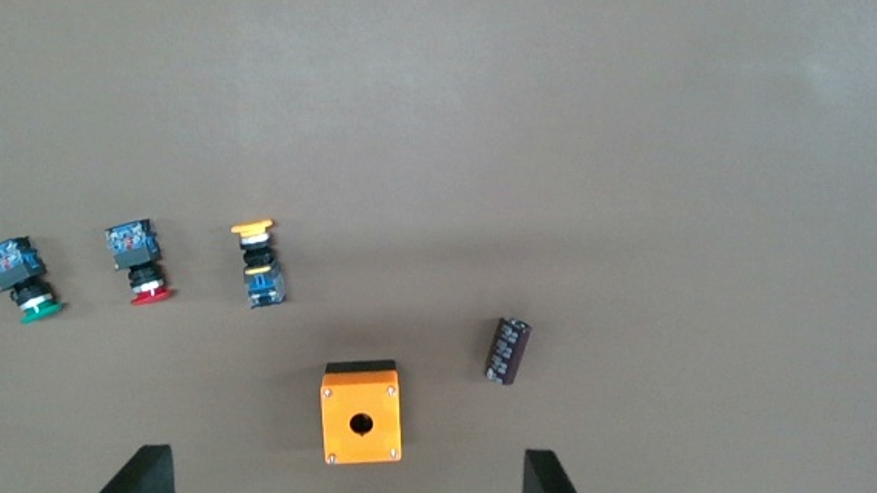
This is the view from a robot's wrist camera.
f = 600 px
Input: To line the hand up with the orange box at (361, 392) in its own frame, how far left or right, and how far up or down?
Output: It's 1.6 centimetres left and 11.9 centimetres down in the gripper's frame.
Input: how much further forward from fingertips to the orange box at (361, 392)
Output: About 37.9 centimetres, forward only.
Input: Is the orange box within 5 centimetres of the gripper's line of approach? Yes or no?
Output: No
